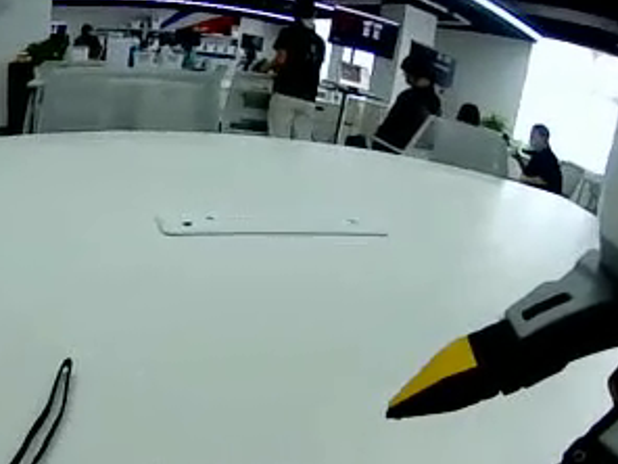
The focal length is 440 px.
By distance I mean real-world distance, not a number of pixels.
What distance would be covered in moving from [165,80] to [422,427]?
1.02 metres

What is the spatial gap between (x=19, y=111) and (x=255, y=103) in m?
2.54

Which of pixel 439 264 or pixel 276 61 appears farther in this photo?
pixel 276 61

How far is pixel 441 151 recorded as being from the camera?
157.0 cm

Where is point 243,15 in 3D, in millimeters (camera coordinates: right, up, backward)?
(-812, 3264, -5991)

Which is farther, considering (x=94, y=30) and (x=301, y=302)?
(x=94, y=30)

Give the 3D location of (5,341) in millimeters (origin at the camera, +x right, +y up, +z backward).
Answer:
(-204, -68, -239)

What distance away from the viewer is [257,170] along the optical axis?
0.77 metres

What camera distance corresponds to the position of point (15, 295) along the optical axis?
11.43 inches

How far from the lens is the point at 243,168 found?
2.515ft

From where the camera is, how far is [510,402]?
0.31 meters

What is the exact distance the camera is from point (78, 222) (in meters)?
0.43

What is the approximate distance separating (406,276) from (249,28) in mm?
6446

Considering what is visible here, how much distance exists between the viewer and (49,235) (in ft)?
1.30

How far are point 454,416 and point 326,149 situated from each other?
2.973 feet

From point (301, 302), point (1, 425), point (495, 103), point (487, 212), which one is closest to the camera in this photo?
point (1, 425)

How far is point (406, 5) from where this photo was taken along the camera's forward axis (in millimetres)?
6114

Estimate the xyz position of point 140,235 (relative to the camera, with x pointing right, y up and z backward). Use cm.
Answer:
(-17.3, 0.0, -43.5)

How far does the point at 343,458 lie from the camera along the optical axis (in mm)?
224

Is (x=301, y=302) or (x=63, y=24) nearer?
(x=301, y=302)

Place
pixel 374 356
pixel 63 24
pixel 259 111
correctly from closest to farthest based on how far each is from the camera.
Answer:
1. pixel 374 356
2. pixel 259 111
3. pixel 63 24

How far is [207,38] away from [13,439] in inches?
248.40

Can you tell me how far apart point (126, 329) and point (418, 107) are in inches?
118.57
